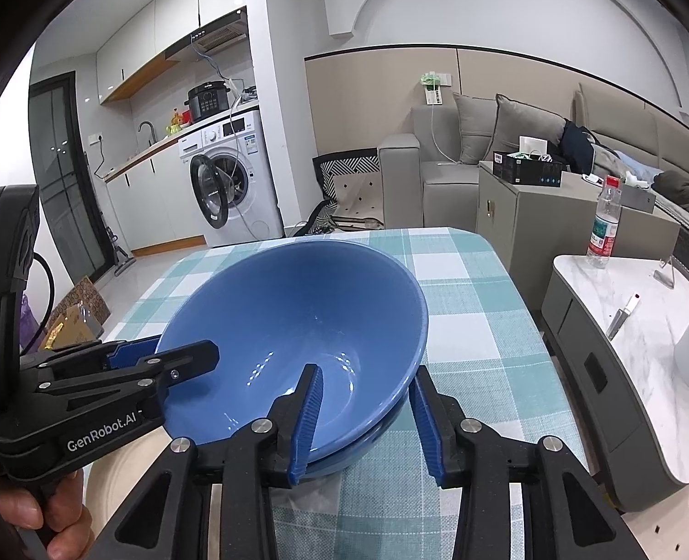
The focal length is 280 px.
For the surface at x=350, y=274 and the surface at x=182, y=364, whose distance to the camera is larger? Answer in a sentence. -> For the surface at x=350, y=274 versus the surface at x=182, y=364, the deeper object is the surface at x=350, y=274.
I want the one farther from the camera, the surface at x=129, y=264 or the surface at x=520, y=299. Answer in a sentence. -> Between the surface at x=520, y=299 and the surface at x=129, y=264, the one that lies farther from the camera is the surface at x=129, y=264.
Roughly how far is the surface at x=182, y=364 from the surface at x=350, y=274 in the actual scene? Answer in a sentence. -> The direct distance between the surface at x=182, y=364 and the surface at x=350, y=274 works out to 128 mm.
